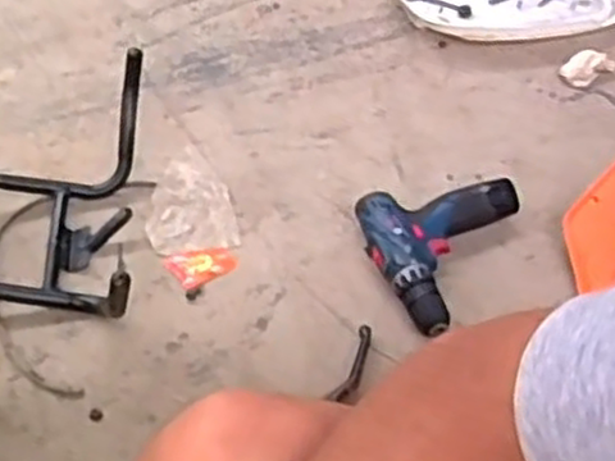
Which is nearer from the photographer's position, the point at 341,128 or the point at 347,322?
the point at 347,322

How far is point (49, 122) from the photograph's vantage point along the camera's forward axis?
1.100m

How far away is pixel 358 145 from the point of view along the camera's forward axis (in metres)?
1.105

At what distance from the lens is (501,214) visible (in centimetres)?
100.0

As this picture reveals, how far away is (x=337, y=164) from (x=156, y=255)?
251mm

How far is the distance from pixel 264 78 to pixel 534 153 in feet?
1.175

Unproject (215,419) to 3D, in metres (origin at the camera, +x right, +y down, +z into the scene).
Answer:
(-0.037, 0.076, 0.358)

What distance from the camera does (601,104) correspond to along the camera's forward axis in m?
1.174

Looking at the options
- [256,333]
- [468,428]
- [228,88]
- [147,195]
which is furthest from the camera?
[228,88]

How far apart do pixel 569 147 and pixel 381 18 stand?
337 mm

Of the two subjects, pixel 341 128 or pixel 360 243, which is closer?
pixel 360 243

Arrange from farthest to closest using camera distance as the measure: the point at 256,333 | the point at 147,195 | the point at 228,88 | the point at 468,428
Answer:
the point at 228,88
the point at 147,195
the point at 256,333
the point at 468,428

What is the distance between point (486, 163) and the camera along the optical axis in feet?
3.599

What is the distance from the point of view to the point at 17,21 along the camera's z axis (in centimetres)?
121.8

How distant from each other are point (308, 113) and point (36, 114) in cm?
34.2

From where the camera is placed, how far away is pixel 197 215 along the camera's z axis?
3.312 feet

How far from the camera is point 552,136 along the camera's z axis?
1125 mm

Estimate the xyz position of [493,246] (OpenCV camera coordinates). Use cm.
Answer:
(20.9, 1.8, 100.8)

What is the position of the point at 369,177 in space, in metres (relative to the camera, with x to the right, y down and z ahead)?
(0.074, -0.064, 1.068)

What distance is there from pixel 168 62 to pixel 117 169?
0.770ft

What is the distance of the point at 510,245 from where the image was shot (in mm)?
1012

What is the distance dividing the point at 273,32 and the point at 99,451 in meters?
0.650

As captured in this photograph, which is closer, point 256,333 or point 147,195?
point 256,333
